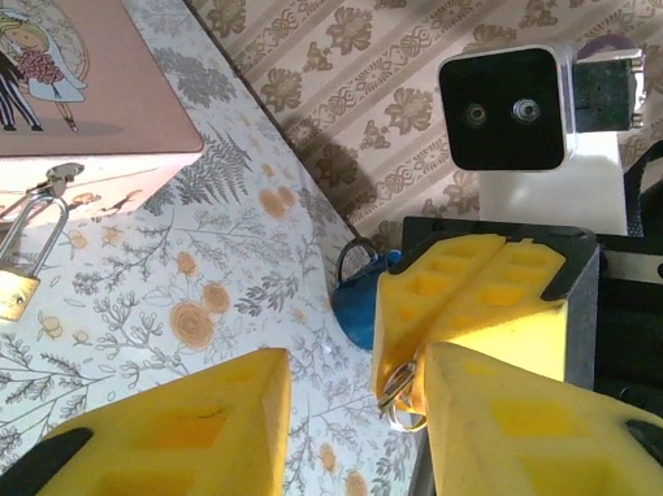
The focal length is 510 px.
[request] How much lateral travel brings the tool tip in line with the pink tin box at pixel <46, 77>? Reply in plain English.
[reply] Roughly 18.4cm to the left.
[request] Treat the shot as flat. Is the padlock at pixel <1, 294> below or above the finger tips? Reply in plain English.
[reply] The padlock at pixel <1, 294> appears above the finger tips in the shot.
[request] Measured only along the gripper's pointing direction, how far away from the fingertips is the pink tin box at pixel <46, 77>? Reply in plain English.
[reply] It's 22.8cm.
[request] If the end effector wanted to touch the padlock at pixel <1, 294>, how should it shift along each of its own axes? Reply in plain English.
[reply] It's 19.4cm to the left, 10.3cm down and 15.3cm forward.
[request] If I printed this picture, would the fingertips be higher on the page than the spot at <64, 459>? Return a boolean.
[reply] True.
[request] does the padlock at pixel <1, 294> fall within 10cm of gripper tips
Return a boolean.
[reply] false
